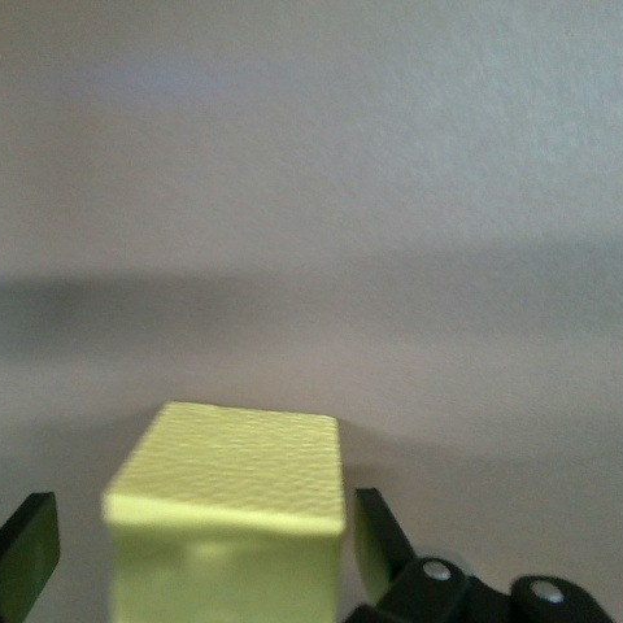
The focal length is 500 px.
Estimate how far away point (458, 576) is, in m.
0.102
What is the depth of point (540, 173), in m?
0.153
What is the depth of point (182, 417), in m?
0.171
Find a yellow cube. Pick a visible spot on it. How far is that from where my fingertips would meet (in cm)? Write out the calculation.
Where the fingertips would meet: pixel (207, 496), depth ≈ 16.4 cm
Yellow cube: pixel (225, 505), depth ≈ 12.4 cm
Ahead = object depth − fingertip depth = 12.4 − 16.4 = -4.0 cm
Right of the fingertips ≈ 0.7 cm
Down from the fingertips ≈ -1.2 cm
Straight-line distance = √(ahead² + right² + down²) = √((-4.0)² + 0.7² + (-1.2)²) = 4.2 cm
